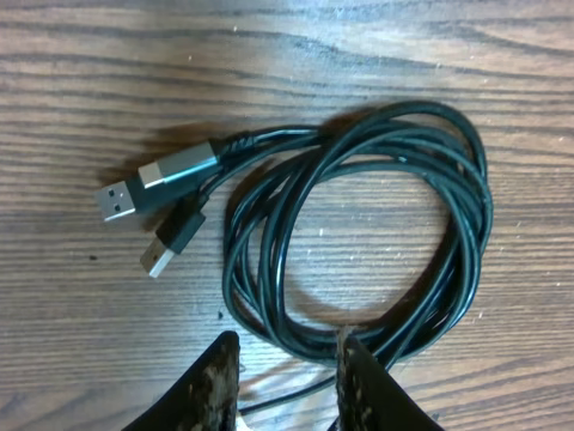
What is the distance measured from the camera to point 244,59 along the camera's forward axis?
144 millimetres

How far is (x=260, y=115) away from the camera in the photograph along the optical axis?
15.2 cm

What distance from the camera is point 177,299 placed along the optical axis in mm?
177

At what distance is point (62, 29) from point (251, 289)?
0.12 metres

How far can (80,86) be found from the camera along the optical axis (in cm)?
14.2

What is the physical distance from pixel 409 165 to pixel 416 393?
0.13 metres

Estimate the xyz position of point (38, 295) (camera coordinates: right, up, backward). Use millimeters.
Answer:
(-108, -35, -169)

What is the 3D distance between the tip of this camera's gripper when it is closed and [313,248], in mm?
82

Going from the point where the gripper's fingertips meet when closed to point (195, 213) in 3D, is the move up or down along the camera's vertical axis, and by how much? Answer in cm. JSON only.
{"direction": "up", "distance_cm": 3.5}

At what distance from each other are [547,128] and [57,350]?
241 mm

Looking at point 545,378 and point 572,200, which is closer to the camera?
point 572,200

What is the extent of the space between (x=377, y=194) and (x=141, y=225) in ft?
0.33

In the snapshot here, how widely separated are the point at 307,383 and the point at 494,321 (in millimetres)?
103

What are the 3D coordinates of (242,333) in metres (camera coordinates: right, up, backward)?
(-0.021, -0.057, -0.187)

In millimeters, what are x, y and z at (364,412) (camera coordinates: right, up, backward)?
(13, -34, -66)

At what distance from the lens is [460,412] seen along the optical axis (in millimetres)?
221

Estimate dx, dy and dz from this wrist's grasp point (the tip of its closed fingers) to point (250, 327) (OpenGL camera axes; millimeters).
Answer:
(-18, -18, -85)

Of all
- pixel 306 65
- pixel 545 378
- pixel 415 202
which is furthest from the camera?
pixel 545 378

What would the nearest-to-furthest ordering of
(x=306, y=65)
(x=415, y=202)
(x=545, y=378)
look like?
(x=306, y=65)
(x=415, y=202)
(x=545, y=378)

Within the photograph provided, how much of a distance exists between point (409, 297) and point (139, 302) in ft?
0.42

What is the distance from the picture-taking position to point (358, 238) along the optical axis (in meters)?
0.17

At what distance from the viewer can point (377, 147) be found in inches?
5.84

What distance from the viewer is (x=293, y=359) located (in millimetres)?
195

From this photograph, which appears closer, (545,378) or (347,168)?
(347,168)

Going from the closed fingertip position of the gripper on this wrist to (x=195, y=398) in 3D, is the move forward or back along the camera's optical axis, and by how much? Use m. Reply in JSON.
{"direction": "back", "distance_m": 0.033}

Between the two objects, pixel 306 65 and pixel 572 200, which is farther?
pixel 572 200

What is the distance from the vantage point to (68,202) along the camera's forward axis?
15.6 cm
